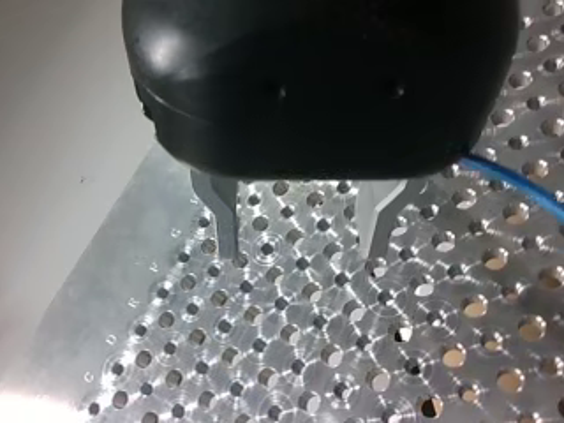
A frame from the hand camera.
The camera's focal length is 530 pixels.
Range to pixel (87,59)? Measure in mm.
1556 millimeters or so.
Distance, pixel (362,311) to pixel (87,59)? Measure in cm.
About 154.5 centimeters apart.
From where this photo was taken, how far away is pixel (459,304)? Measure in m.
Somewhere near 0.205 meters.
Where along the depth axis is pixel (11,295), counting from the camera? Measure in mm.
Its depth is about 1245 millimeters.
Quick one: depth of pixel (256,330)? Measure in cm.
It's 23.0 centimeters away.
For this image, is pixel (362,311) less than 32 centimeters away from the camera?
yep
